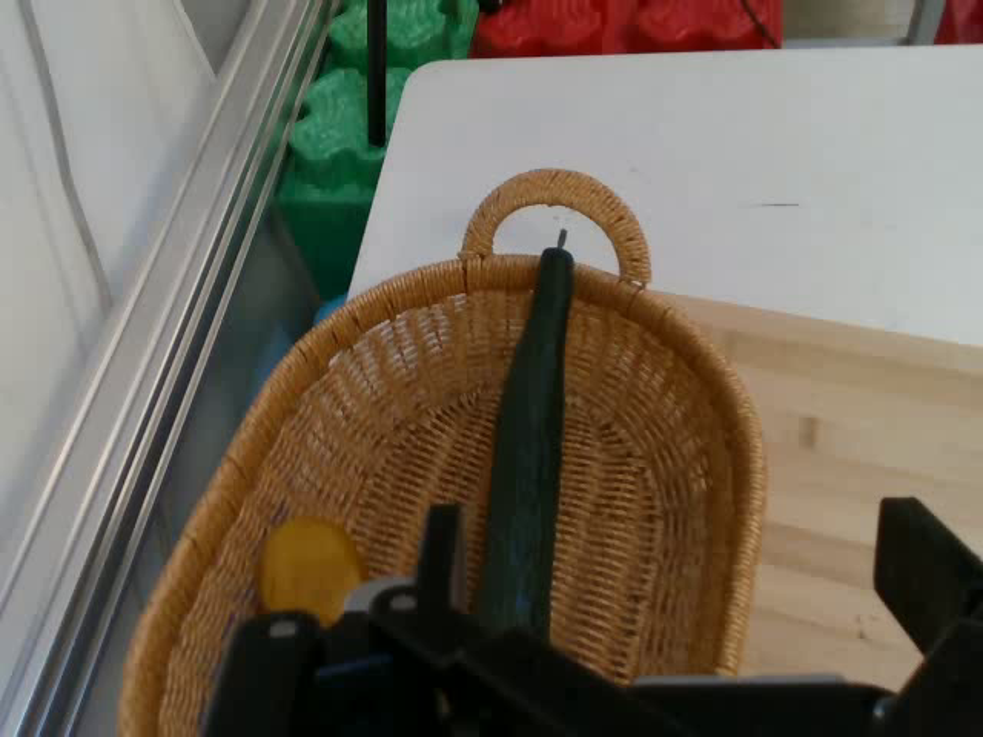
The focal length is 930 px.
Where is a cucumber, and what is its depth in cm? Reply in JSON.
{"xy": [524, 498], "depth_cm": 44.6}
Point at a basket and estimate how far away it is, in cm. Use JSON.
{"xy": [370, 429], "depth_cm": 53.7}
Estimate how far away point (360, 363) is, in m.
0.529
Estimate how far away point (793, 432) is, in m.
0.522
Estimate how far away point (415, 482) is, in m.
0.523
